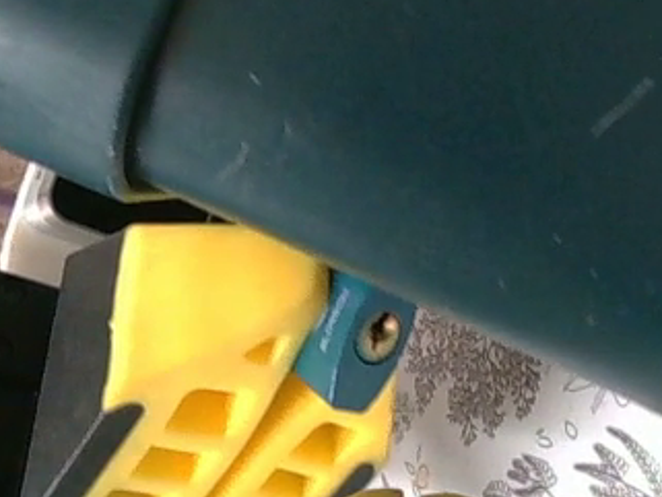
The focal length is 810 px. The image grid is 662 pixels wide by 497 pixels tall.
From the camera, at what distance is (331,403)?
13.0 centimetres

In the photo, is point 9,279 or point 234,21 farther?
point 9,279

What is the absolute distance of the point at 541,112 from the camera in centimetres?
6.3

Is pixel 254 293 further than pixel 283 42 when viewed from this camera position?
Yes

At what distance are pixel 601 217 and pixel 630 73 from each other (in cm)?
1.2

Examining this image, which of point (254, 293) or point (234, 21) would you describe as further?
point (254, 293)

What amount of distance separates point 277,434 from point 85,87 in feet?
0.286

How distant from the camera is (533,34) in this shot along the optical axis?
2.44 inches

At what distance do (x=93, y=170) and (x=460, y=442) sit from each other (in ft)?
0.611

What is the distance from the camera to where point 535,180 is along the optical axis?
0.065 metres

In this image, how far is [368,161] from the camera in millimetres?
65

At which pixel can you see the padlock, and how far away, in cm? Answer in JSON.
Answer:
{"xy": [355, 341], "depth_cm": 12.6}

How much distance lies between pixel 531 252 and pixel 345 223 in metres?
0.016

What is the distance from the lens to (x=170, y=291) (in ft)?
0.437

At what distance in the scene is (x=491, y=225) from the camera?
6.6 centimetres

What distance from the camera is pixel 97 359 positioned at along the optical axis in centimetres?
13.6

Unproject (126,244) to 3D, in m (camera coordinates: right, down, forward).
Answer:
(-0.035, -0.001, 0.143)

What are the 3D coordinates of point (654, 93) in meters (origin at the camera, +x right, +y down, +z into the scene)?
(0.026, -0.012, 0.062)
